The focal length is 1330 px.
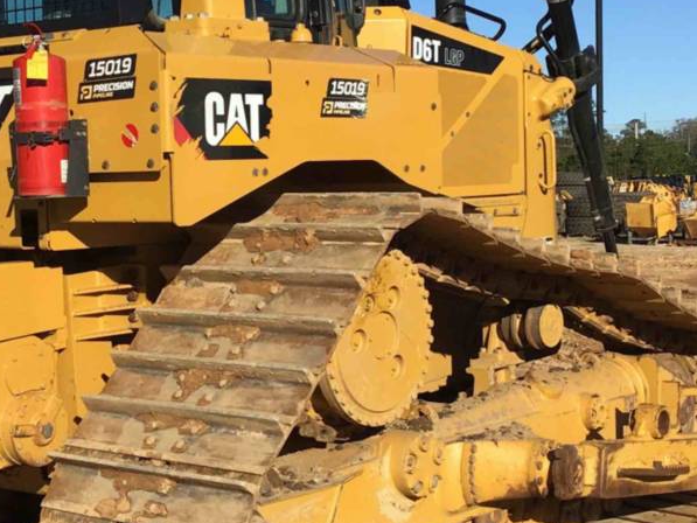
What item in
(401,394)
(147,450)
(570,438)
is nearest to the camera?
(147,450)

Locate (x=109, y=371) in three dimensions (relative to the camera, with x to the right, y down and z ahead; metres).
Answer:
(-0.98, 0.45, 5.40)

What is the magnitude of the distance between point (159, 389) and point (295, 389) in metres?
0.54

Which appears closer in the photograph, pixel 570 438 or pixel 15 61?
pixel 15 61

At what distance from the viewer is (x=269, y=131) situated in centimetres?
485

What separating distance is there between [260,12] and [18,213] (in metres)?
1.35

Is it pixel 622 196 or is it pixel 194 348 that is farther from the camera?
pixel 622 196

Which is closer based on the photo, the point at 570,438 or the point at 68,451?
the point at 68,451

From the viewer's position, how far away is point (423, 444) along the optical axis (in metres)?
5.05

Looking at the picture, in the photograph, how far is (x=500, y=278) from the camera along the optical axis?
19.2 ft

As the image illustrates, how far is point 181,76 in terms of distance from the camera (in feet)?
14.8

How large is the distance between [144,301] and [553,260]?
1701 mm

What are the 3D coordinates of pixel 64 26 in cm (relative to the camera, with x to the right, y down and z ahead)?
(-114, -95, 531)

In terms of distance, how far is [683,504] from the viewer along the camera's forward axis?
6.94 m

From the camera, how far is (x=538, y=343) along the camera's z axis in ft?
20.0

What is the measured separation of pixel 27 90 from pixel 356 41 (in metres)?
1.73

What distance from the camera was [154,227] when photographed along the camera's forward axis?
5352 millimetres

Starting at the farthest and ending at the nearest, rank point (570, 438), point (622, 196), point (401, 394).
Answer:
point (622, 196) > point (570, 438) > point (401, 394)

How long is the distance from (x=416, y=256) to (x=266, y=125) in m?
0.87

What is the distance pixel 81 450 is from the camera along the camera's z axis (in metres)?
4.41

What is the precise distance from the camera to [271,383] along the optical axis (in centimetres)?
429

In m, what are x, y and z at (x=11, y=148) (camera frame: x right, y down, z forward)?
(-1.27, -0.42, 4.94)

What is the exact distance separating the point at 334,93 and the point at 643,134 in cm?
6770
